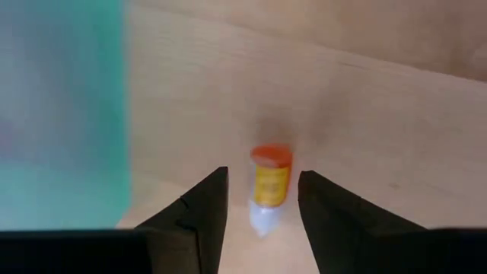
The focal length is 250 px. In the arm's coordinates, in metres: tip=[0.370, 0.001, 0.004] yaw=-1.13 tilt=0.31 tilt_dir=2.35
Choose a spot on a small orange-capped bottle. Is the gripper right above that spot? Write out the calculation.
Small orange-capped bottle: at (268, 185)
Spot straight below the gripper: (265, 177)
Offset right in the image ≈ 0.001 m
Offset up in the image ≈ -0.004 m
Image right, in the arm's axes = (cos(yaw), sin(yaw)) = (cos(-1.13), sin(-1.13)) = (0.427, -0.904)
Image up, in the arm's axes = (-sin(yaw), cos(yaw)) = (0.904, 0.427)
Move = offset right * image right + offset up * image up = 0.001 * (0.427, -0.904) + (-0.004) * (0.904, 0.427) = (-0.003, -0.003) m
New position = tip + move = (0.370, 0.001) + (-0.003, -0.003) = (0.367, -0.002) m
Distance to move = sqrt((-0.003)^2 + (-0.003)^2) = 0.004 m
Lined up (within 0.02 m)? 0.004 < 0.02, so yes
